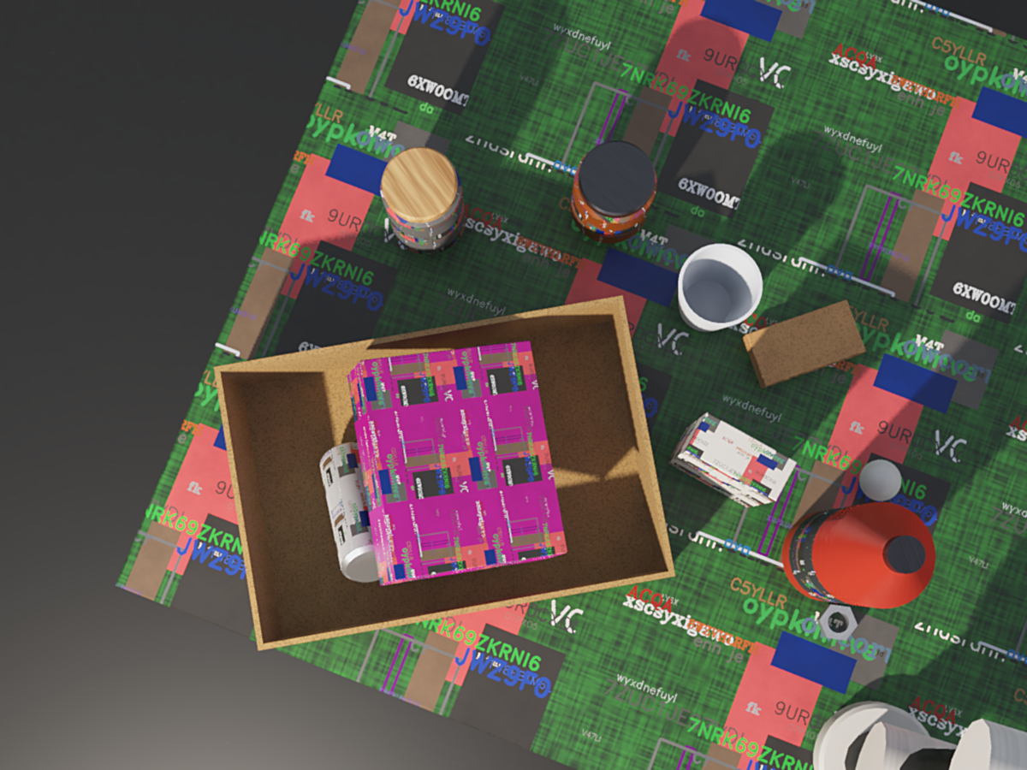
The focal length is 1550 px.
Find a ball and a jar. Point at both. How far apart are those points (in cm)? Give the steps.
Ball: at (880, 480), depth ≈ 149.0 cm
Jar: at (424, 200), depth ≈ 140.6 cm
Offset in the image plane ≈ 50.4 cm
Depth offset = 149.0 - 140.6 = 8.4 cm
Distance = √(offset in the image plane² + depth offset²) = √(50.4² + 8.4²) = 51.1 cm
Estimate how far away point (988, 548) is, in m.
1.52
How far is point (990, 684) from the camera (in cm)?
150.7
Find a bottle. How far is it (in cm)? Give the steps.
Pixel: (860, 555)
Opposite edges: (858, 505), (858, 605)
Size in pixels = 605 - 505 = 100 px
Actual size ≈ 8.2 cm
Depth = focal length · actual size / size in pixels = 1550 · 8.2 / 100 = 127.1 cm
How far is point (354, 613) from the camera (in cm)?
151.2
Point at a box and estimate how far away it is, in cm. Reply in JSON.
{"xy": [732, 462], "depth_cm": 136.5}
